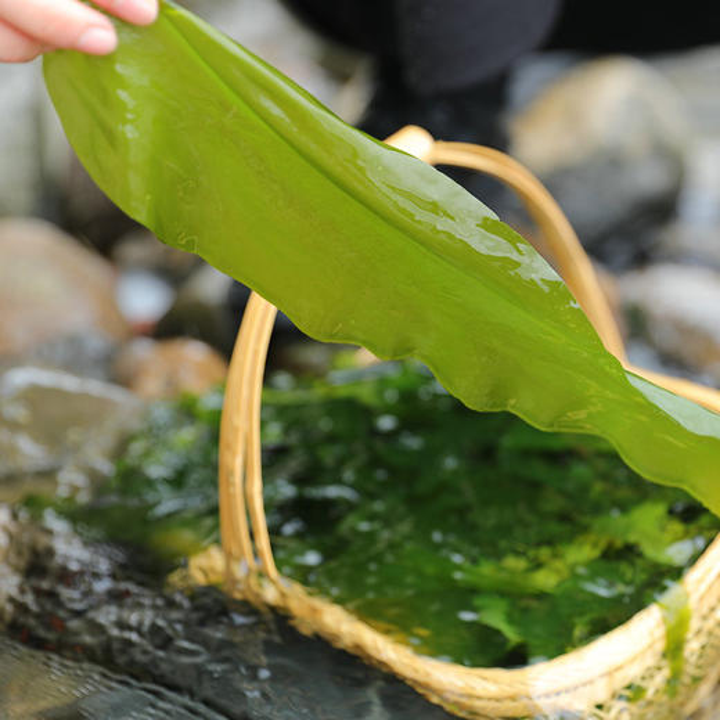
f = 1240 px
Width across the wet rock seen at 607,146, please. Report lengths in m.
Around 0.20 meters
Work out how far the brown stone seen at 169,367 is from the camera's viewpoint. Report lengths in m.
Around 1.16 meters
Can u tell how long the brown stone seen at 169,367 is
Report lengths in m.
Around 0.10 meters
